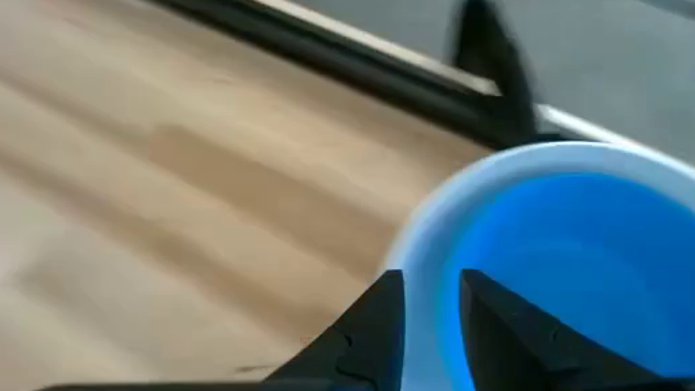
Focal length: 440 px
gripper goes 17 cm forward, fingertips past the blue bowl at x=603, y=278? Write 1 for yes and 0 for no.
Answer: 1
Taking the blue bowl at x=603, y=278 as the fixed target, in which direction, right or left, must the white bowl at x=419, y=237 travel within the frame?
Answer: Right
